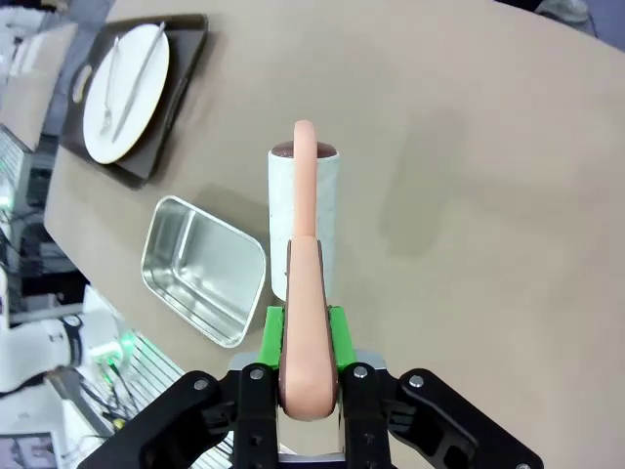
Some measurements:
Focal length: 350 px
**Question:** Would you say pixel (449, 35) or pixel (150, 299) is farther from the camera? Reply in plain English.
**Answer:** Pixel (150, 299) is further.

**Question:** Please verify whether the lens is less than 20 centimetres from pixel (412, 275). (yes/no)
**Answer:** no

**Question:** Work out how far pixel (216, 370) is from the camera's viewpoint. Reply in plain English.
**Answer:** About 45.0 centimetres.

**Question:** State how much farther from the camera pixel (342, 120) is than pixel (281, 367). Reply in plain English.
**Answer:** It's 26.6 centimetres deeper.

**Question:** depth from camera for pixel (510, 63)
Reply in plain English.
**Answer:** The depth is 29.6 centimetres.

